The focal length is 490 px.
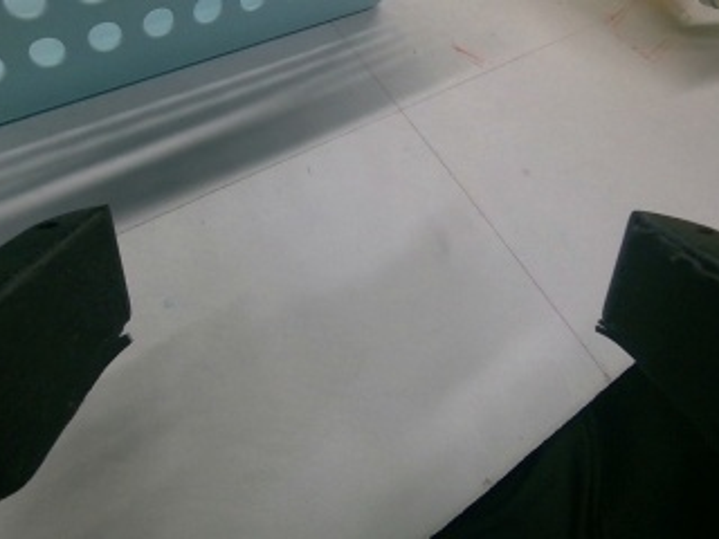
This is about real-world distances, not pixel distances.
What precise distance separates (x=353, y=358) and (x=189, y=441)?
47 mm

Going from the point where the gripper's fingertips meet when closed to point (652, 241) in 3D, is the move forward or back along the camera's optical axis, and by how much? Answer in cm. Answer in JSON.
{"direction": "back", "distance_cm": 3.0}

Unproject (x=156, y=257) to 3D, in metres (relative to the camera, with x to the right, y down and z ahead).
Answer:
(-0.056, -0.003, 0.130)

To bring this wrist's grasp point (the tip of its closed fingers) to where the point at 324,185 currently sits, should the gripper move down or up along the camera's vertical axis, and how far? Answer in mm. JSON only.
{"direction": "up", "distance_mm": 22}

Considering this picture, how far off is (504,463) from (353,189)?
90 millimetres

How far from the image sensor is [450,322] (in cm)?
14.5

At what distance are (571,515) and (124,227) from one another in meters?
0.143

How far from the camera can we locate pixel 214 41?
15.1 cm

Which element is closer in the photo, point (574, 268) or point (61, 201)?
point (61, 201)

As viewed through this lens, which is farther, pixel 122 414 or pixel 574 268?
pixel 574 268

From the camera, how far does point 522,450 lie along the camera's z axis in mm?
135

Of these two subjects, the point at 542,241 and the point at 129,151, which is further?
the point at 542,241

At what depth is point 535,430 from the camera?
138 millimetres

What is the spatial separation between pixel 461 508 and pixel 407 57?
0.497 ft

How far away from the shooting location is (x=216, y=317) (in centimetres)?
12.8

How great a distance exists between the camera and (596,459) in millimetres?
138

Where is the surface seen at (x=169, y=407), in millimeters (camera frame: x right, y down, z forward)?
(-47, 34, 117)

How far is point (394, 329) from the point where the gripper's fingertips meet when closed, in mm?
40

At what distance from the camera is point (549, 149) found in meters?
0.181

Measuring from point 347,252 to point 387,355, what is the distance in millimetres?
33

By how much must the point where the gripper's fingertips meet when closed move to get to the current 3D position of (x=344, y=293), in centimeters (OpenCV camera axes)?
(-0.3, 1.1, 3.3)

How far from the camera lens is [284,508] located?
0.115 m

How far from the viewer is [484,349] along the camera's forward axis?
144mm

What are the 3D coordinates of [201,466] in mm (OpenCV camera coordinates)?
(-38, 47, 114)

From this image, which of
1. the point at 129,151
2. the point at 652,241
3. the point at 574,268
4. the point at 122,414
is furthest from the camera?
the point at 574,268

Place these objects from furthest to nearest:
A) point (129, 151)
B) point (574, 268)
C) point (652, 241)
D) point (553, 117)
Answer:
point (553, 117) > point (574, 268) > point (129, 151) > point (652, 241)
